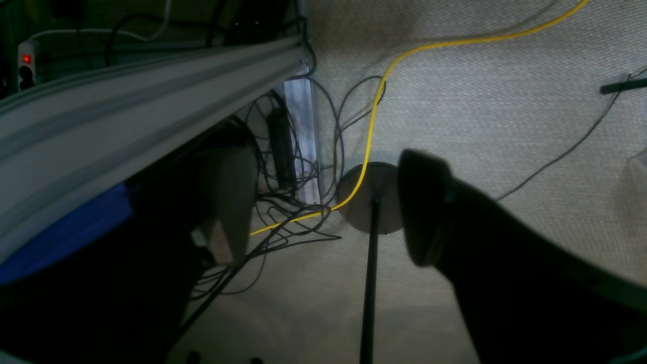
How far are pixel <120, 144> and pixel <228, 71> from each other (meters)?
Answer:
0.145
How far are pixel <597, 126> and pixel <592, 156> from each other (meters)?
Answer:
0.058
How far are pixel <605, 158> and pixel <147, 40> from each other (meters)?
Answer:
0.975
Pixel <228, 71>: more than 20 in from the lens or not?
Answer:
No.
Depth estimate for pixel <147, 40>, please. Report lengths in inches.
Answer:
24.5
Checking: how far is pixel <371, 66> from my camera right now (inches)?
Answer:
21.2
